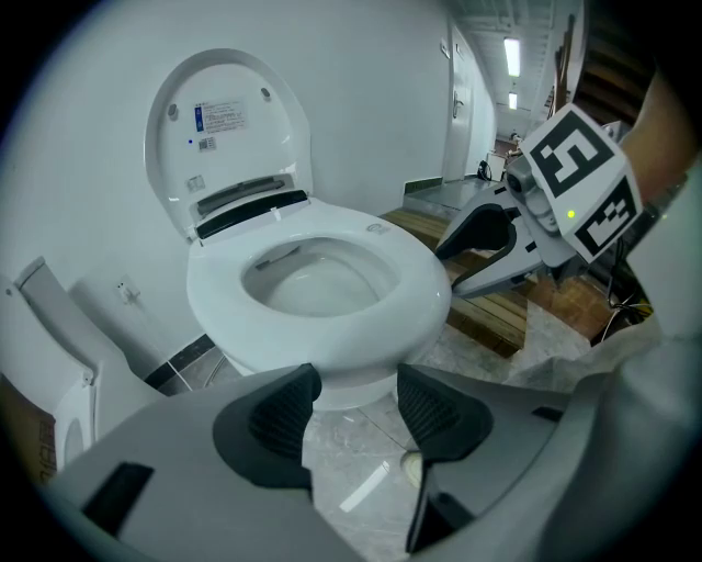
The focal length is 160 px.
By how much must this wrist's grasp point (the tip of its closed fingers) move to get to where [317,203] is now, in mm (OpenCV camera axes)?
(-110, -275, 325)

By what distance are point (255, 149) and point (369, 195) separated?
27.66 inches

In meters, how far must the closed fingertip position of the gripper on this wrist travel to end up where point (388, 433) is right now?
0.523

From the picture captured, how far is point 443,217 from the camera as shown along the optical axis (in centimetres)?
105.3

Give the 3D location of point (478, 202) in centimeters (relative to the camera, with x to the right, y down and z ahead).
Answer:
(14.4, -9.2, 15.4)

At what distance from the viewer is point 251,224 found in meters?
0.338

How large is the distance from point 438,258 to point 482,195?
94mm

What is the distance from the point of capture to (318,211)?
0.396 m

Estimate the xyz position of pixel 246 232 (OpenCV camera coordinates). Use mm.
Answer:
(-244, -114, 329)

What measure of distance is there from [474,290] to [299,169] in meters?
0.536

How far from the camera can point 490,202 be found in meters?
0.139

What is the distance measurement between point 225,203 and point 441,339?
0.914 metres

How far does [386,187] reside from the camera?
1.001 m

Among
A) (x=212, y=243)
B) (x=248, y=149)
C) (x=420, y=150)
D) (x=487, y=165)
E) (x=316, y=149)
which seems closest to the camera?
(x=212, y=243)

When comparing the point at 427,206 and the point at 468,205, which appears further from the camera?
the point at 427,206

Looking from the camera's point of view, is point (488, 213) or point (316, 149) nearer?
point (488, 213)

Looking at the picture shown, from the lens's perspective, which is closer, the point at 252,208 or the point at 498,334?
the point at 252,208

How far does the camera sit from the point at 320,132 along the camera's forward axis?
54.1 centimetres

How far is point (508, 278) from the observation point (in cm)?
11.3

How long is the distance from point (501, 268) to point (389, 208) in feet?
3.767

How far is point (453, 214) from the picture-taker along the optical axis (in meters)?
0.994

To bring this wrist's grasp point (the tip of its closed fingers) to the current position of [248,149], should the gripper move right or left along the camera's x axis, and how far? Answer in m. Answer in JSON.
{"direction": "left", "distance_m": 0.297}

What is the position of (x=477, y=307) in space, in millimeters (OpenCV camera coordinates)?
(516, 107, 594)

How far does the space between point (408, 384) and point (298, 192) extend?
0.494 metres

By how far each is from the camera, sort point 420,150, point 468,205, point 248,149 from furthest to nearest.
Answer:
point 420,150, point 248,149, point 468,205

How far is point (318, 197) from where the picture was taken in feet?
2.305

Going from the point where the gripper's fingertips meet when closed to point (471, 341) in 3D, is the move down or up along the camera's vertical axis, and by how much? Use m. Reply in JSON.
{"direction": "down", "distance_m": 0.206}
